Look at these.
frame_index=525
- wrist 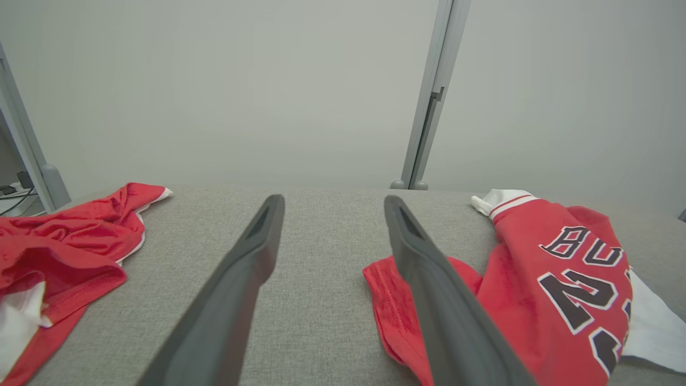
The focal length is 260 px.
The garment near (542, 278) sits 0.211 m from the camera.
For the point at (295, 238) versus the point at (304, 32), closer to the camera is the point at (295, 238).
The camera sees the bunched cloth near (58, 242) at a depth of 0.205 m.
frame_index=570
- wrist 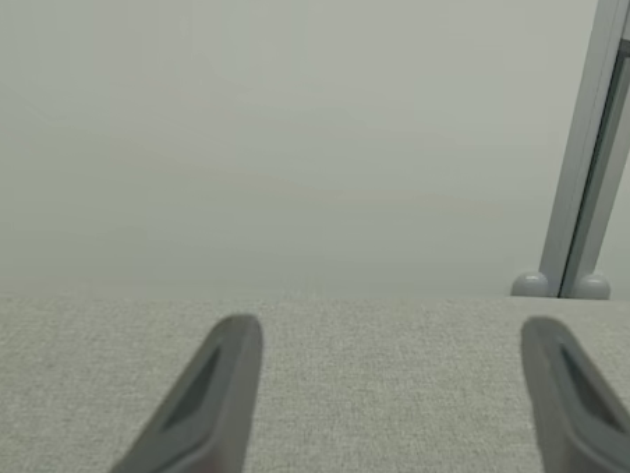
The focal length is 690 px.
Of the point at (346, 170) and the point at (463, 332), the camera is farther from the point at (346, 170).
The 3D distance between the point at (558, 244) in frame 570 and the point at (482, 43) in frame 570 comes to 0.225 m.
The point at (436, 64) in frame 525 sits 0.612 m from the camera.
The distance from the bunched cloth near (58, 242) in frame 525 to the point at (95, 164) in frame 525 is 0.646 m.
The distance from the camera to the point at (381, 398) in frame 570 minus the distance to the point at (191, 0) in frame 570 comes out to -0.314 m.
